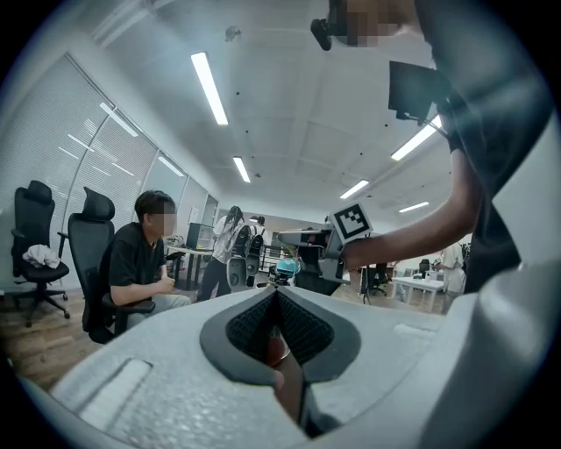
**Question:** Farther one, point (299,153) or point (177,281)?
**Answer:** point (299,153)

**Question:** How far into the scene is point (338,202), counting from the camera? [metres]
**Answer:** 4.70

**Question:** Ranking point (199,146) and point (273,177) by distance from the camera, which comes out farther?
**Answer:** point (273,177)

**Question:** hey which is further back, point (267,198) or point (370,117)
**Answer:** point (267,198)

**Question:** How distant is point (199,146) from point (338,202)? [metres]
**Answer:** 4.87

